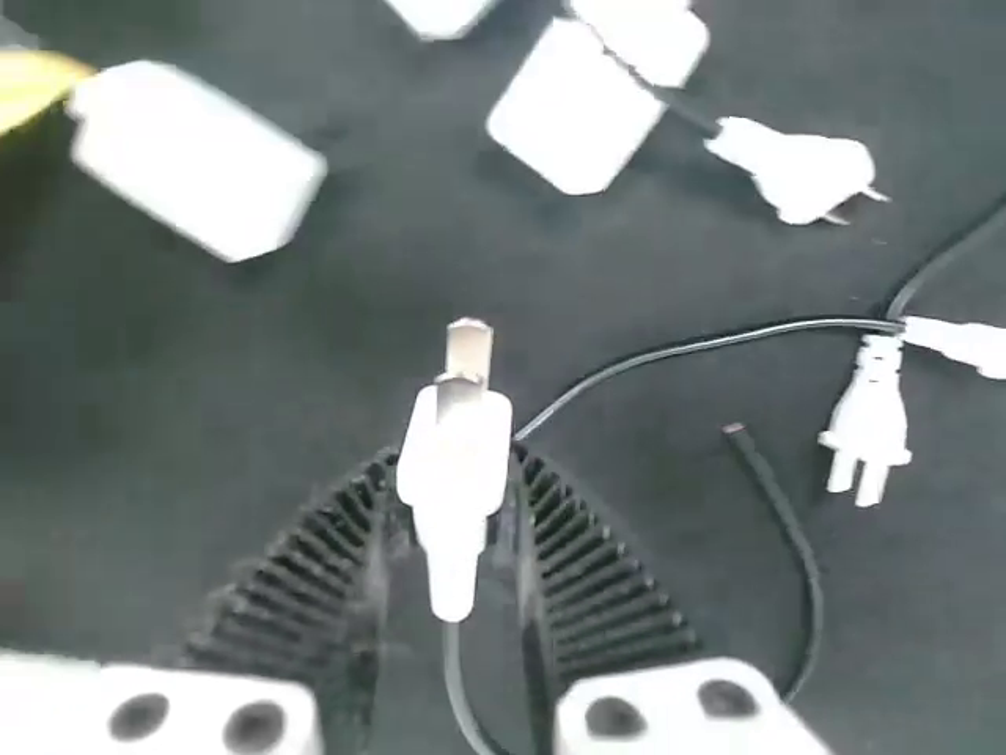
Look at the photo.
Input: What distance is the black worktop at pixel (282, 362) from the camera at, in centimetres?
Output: The black worktop at pixel (282, 362) sits about 22.4 centimetres away.
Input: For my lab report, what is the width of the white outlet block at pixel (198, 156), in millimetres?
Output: 39 millimetres, roughly.
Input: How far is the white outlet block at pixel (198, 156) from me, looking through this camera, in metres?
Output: The white outlet block at pixel (198, 156) sits about 0.180 metres away.
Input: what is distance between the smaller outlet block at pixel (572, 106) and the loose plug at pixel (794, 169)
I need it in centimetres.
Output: They're about 6.2 centimetres apart.
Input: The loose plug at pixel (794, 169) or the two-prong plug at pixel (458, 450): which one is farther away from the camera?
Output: The loose plug, it's more distant.
